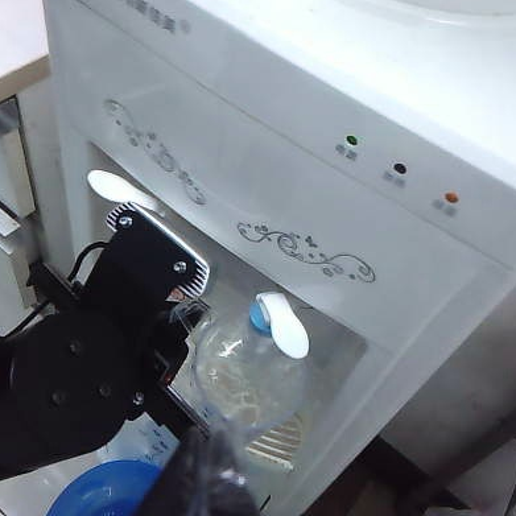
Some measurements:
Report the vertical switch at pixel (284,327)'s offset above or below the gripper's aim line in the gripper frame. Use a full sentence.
The TCP, moving up or down in the gripper's own frame to center on the vertical switch at pixel (284,327), needs to go 168 mm down.
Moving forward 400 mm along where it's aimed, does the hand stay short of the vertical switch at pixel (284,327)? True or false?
false
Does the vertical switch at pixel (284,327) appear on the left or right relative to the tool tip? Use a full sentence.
Compared with the jaws, the vertical switch at pixel (284,327) is off to the right.
